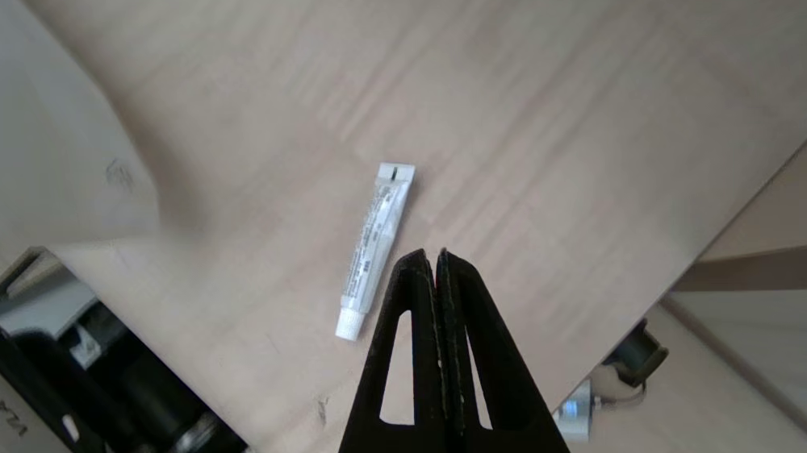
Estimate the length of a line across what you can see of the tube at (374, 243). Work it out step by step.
True size ≈ 7.4 cm
Opposite edges: (346, 338), (398, 165)
Size in the image = √((398 − 346)² + (338 − 165)²) = 181 px
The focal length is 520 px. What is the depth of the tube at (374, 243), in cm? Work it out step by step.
Depth = focal length × true size / size in the image = 520 × 7.4 / 181 = 21.3 cm
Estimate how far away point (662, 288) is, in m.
0.21
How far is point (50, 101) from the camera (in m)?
0.17
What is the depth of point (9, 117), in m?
0.17
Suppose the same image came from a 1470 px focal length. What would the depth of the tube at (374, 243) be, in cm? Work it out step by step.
Depth = focal length × true size / size in the image = 1470 × 7.4 / 181 = 60.1 cm
